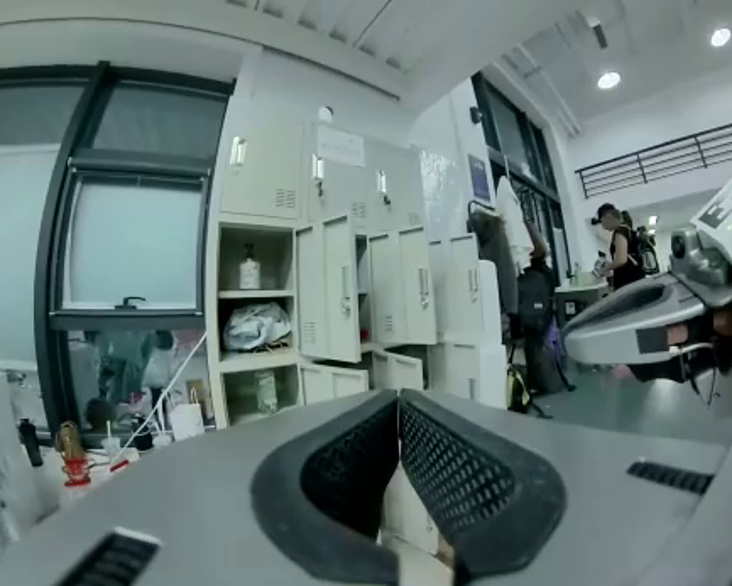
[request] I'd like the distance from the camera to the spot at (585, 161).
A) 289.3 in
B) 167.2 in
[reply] B) 167.2 in
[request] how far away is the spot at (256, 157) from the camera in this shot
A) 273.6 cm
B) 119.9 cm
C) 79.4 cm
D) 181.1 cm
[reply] C) 79.4 cm
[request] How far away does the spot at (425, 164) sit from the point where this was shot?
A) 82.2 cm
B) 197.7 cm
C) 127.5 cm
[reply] C) 127.5 cm
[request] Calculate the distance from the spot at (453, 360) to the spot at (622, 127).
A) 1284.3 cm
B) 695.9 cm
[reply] B) 695.9 cm
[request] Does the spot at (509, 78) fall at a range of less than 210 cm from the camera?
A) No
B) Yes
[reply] A) No
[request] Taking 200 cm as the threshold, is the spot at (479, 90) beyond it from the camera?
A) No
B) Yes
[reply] B) Yes
